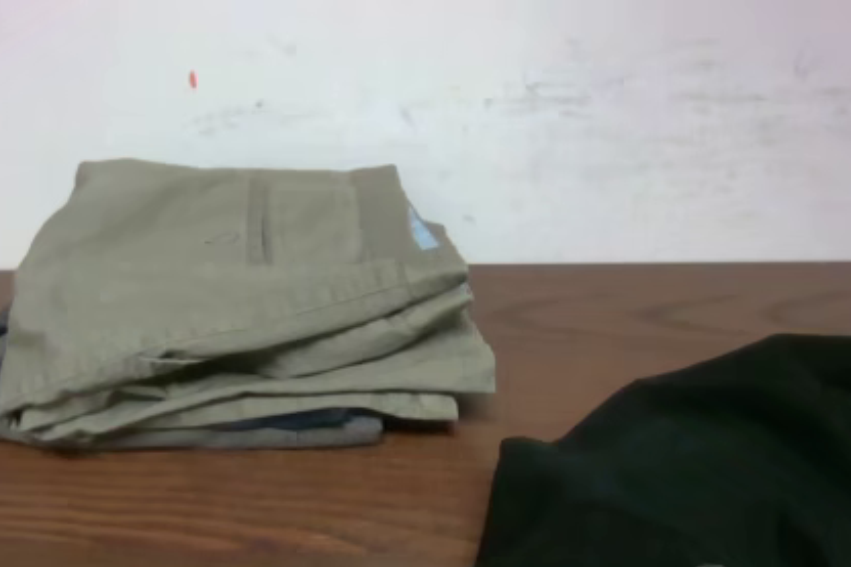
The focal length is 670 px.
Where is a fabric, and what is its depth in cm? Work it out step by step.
Pixel: (236, 295)
Edges: (12, 307), (466, 279)
Apparent span = sqrt((466 - 12)^2 + (307 - 279)^2) = 455 px
Real span ≈ 25.7 cm
Depth = focal length * real span / apparent span = 670 * 25.7 / 455 = 37.8 cm
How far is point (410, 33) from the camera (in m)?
0.521
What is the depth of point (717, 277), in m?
0.571
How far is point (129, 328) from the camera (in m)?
0.360
